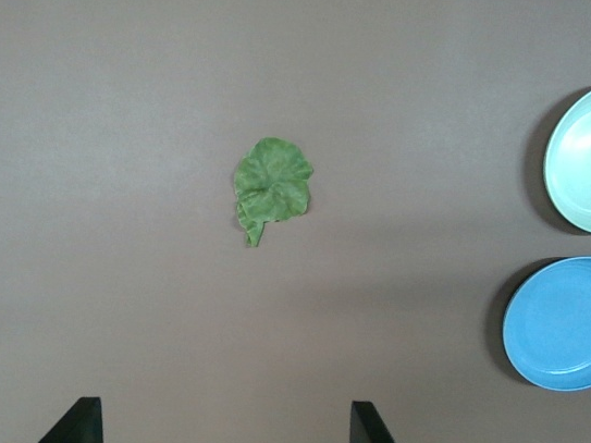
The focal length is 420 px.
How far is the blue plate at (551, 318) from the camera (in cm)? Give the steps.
True span ≈ 18.5 cm
Opposite edges: (550, 265), (550, 389)
Span in pixels = 389 - 265 = 124 px
Distance from the camera = focal length × true span / span in pixels = 420 × 18.5 / 124 = 62.7 cm
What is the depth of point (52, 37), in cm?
54.7
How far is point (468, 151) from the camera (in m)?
0.566
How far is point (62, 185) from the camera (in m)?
0.582
